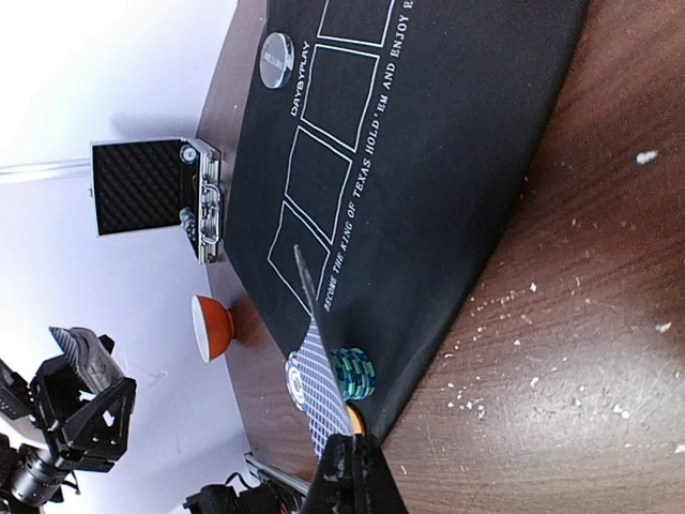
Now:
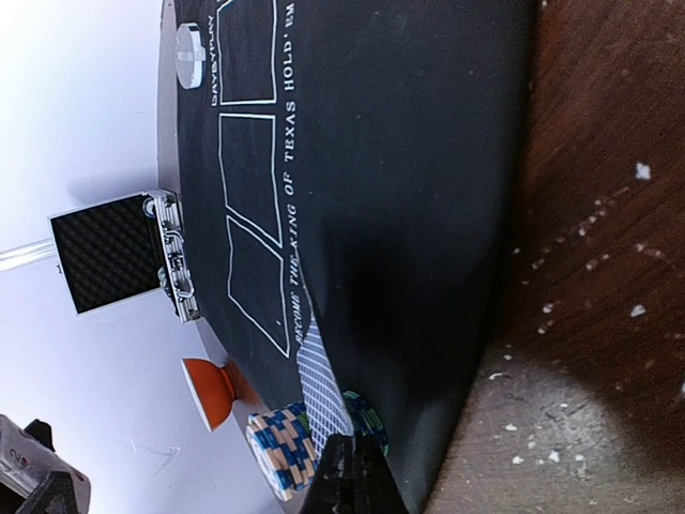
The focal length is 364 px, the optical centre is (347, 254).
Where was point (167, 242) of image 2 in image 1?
[204, 193]
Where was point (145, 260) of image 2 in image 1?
[169, 199]
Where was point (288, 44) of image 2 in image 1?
[376, 122]
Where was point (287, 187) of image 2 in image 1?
[349, 212]
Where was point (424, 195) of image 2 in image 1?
[436, 258]
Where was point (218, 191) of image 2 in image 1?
[280, 179]
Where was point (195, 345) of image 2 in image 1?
[202, 282]
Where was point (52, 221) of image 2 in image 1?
[94, 148]
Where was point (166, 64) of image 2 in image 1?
[239, 43]
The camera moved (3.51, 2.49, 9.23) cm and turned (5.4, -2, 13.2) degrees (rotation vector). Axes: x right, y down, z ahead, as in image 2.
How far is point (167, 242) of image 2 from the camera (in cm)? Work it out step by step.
In image 1: (204, 193)
Lens distortion: too large to triangulate
Depth ≈ 49.2 cm
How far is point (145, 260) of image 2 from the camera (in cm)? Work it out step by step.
In image 1: (169, 199)
Lens distortion: too large to triangulate
Depth ≈ 66.4 cm
